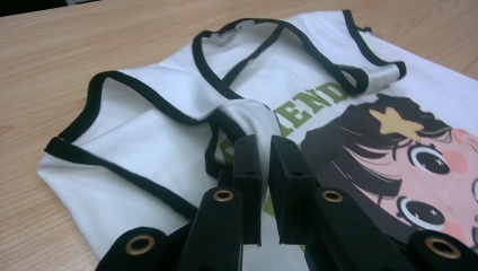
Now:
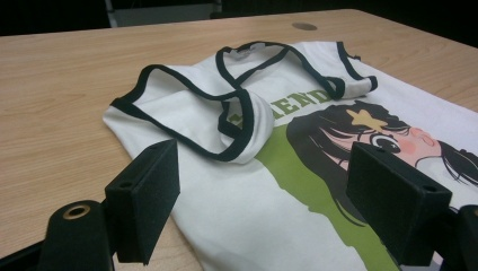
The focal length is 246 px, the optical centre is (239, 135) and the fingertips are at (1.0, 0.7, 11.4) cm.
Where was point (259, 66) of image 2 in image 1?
[252, 54]
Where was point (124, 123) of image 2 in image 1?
[71, 175]
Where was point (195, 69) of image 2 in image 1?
[165, 70]
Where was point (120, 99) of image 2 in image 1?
[57, 141]
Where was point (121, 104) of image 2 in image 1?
[60, 149]
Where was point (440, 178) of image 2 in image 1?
out of view
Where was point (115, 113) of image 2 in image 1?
[54, 163]
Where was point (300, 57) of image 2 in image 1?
[300, 36]
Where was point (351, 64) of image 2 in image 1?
[364, 42]
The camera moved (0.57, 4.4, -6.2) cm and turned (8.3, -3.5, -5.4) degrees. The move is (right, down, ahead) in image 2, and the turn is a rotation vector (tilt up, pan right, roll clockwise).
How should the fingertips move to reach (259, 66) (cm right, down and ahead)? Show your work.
Same point in image 1: (252, 54)
Lens distortion: small
With the camera's turn undone = (252, 54) rotated by (-8.3, 3.5, 5.4) degrees = (272, 94)
Parallax in y = 94 - 66 = 28 px
Pixels from centre = 94 - 135 = -41 px
Depth = (focal length * move down - pixels from centre * move ahead) / parallax = (246 * 4.4 - (-41) * (-6.2)) / 28 = (1082.4 - 254.2) / 28 = 828.2 / 28 = 29.6 cm
Right of the camera ≈ 2.5 cm
Down from the camera ≈ -8.4 cm
Offset = (right, down, depth) - fingertips = (2.5, -8.4, 29.6) - (1.0, 0.7, 11.4) = (1.5, -9.1, 18.2) cm
Between the fingers? no
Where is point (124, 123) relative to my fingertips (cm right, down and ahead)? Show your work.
Same point in image 1: (71, 175)
Lens distortion: small
With the camera's turn undone = (71, 175) rotated by (-8.3, 3.5, 5.4) degrees = (83, 195)
Parallax in y = 195 - 123 = 72 px
Pixels from centre = 195 - 135 = 60 px
Depth = (focal length * move down - pixels from centre * move ahead) / parallax = (246 * 4.4 - 60 * (-6.2)) / 72 = (1082.4 - (-372)) / 72 = 1454.4 / 72 = 20.2 cm
Right of the camera = (x - centre x) * depth / focal length = (124 - 239) * 20.2 / 246 = -9.4 cm
Down from the camera = (y - centre y) * depth / focal length = (123 - 135) * 20.2 / 246 = -1.0 cm
Offset = (right, down, depth) - fingertips = (-9.4, -1.0, 20.2) - (1.0, 0.7, 11.4) = (-10.4, -1.7, 8.8) cm
Between the fingers? no
